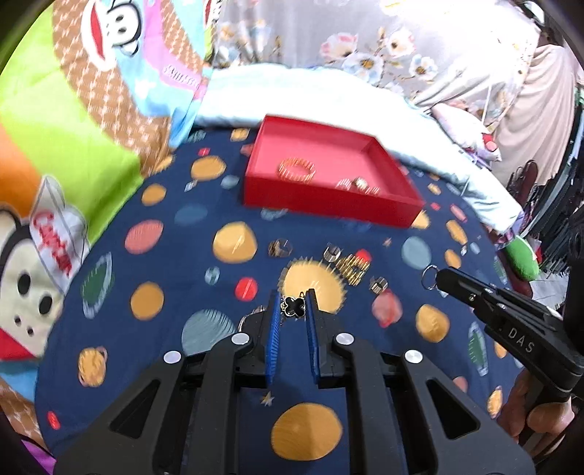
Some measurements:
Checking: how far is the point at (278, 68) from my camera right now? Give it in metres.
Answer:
The estimated depth of the point at (278, 68) from the camera is 0.875 m.
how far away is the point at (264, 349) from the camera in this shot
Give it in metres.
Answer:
From the look of it, the point at (264, 349) is 0.076 m from the camera.
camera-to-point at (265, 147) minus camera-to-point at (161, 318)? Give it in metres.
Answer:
From the camera, the point at (265, 147) is more distant than the point at (161, 318) by 0.229 m.
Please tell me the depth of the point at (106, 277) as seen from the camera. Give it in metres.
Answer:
Measured from the camera, the point at (106, 277) is 0.170 m away.
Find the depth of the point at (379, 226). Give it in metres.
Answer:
The point at (379, 226) is at a depth of 0.291 m.
